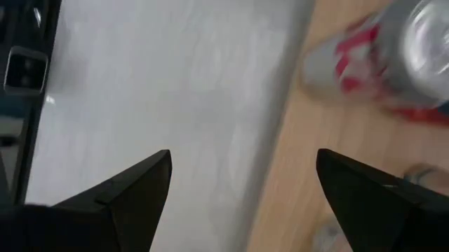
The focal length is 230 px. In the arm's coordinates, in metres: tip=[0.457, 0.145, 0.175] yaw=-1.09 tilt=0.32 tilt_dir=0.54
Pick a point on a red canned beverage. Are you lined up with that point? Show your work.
Red canned beverage: at (379, 64)
Where the gripper would land: (234, 136)
Gap right in the image ≈ 0.075 m
Gap up in the image ≈ 0.052 m
Image right, in the arm's axes = (cos(yaw), sin(yaw)) = (cos(-1.09), sin(-1.09)) = (0.462, -0.887)
Image up, in the arm's axes = (-sin(yaw), cos(yaw)) = (0.887, 0.462)
Move = gap right * image right + gap up * image up = 0.075 * (0.462, -0.887) + 0.052 * (0.887, 0.462) = (0.081, -0.043) m
New position = tip + move = (0.457, 0.145) + (0.081, -0.043) = (0.538, 0.102) m
Length of the move = sqrt(0.081^2 + (-0.043)^2) = 0.092 m
Lined up (within 0.02 m)? 0.092 >= 0.02, so no
